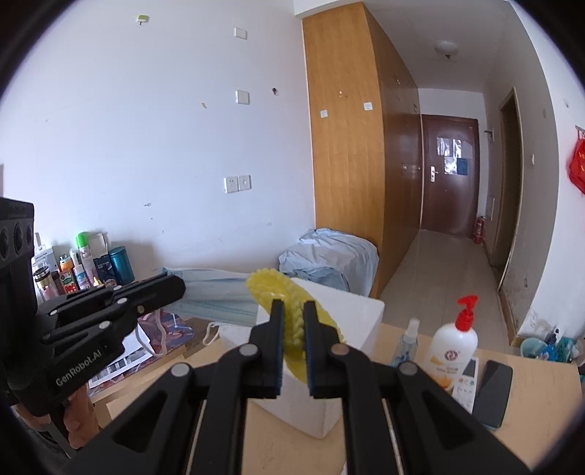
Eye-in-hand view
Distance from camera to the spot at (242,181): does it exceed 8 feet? No.
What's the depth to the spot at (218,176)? 3.6 feet.
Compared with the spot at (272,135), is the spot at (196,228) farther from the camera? No.
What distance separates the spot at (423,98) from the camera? 8.8 feet.
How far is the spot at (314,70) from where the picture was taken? 4.5 feet.
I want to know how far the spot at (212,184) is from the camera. 3.6 feet.
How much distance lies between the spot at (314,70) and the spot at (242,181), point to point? 3.8 feet.
